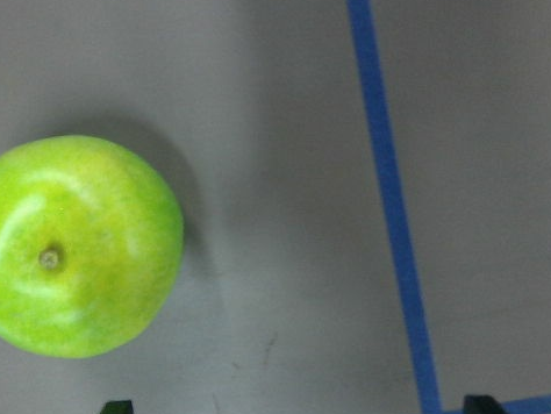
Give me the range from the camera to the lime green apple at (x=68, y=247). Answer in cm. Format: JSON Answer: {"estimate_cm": 18.6}
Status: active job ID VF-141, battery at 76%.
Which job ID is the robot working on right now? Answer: The active job ID is VF-141.
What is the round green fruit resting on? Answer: A plain grey surface
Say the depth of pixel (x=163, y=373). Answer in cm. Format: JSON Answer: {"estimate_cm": 24.3}
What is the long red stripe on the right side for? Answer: The long stripe on the right is blue, not red, and the photo doesn't show what it's for.
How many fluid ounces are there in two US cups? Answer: 16 fluid ounces
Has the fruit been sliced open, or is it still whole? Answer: Still whole
